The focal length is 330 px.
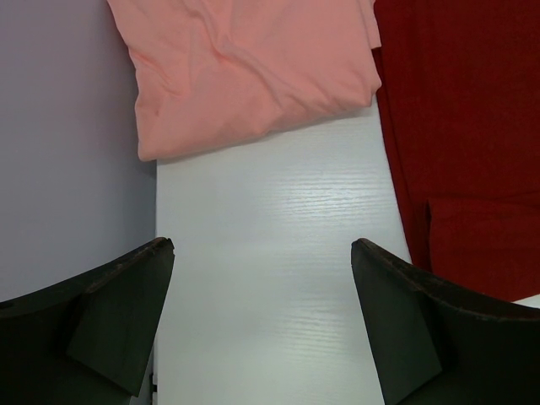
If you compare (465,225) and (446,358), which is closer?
(446,358)

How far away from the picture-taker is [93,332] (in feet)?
0.28

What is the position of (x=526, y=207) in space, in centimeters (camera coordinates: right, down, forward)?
(20.2, 0.0, 25.9)

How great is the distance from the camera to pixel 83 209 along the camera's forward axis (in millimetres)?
293

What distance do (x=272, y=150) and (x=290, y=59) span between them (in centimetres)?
8.4

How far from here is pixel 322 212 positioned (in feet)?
1.01

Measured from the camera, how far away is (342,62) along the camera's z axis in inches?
10.96

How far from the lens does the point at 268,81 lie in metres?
0.29

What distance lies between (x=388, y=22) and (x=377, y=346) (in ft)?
0.98

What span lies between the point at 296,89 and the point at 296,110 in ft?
0.06

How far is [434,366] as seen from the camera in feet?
0.24

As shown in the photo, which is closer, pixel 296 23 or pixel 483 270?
pixel 483 270

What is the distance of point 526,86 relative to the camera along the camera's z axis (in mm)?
274

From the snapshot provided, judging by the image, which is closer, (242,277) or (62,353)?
(62,353)

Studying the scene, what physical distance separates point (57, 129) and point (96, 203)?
0.07 m

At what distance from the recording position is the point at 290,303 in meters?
0.31

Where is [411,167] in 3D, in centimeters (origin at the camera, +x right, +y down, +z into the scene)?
(12.2, -3.5, 29.0)

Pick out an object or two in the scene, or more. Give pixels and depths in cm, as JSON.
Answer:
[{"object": "spread t-shirt", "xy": [473, 169], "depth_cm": 27.8}]
